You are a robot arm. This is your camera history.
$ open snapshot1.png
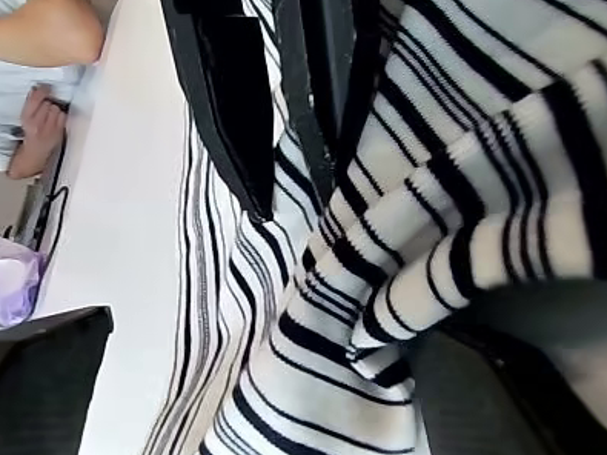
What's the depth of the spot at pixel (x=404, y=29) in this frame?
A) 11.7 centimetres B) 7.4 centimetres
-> A)
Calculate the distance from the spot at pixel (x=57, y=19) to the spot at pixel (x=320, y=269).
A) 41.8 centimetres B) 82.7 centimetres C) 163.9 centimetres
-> B)
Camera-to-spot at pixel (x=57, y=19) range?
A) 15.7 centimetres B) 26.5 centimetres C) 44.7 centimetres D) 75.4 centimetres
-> D)
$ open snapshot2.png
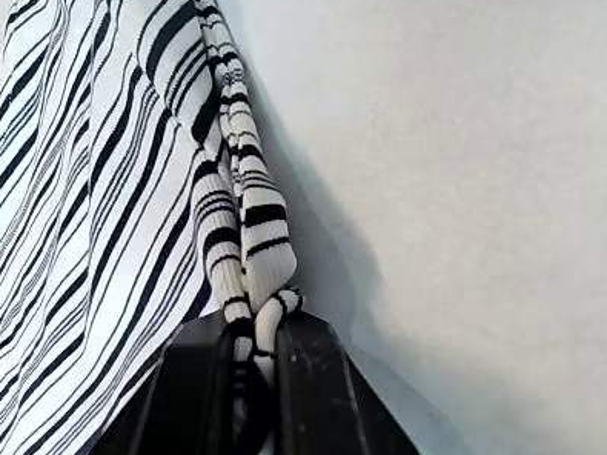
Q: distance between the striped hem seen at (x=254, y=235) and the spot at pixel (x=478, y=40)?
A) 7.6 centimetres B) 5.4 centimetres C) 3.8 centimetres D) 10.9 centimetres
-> B)
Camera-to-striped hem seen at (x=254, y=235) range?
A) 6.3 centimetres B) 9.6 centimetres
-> B)
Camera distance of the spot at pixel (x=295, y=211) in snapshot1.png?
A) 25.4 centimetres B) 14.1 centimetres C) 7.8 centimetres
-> B)
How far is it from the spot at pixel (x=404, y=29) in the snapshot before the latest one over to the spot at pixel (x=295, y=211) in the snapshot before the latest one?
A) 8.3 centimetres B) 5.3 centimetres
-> B)
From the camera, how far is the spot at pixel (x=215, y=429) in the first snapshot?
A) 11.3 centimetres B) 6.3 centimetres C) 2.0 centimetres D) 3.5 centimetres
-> A)
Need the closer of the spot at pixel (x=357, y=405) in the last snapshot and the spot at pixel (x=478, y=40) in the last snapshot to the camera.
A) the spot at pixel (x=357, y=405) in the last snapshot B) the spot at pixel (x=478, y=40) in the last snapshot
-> A)
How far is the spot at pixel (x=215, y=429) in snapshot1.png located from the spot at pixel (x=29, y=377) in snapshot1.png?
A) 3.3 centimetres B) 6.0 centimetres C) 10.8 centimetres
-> B)
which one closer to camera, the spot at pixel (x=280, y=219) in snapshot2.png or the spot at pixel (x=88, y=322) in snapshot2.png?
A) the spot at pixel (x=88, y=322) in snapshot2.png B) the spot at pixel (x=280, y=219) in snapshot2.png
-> B)
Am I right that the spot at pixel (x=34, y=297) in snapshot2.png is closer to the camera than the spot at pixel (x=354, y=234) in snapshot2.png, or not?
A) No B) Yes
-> A)
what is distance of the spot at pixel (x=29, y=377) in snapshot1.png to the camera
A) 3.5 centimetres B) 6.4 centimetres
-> B)
